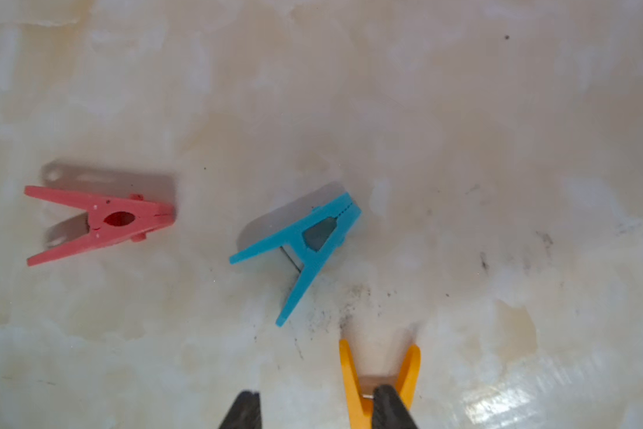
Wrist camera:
> If the image were wrongly displayed as its mirror image, which way would one look from the red peg @ (x=146, y=217) to find the blue peg @ (x=339, y=215), right or left?
a: left
b: right
a
> To reach the red peg @ (x=146, y=217) starting at the blue peg @ (x=339, y=215), which would be the wrong way to move in the image, left or right?
a: left
b: right
b
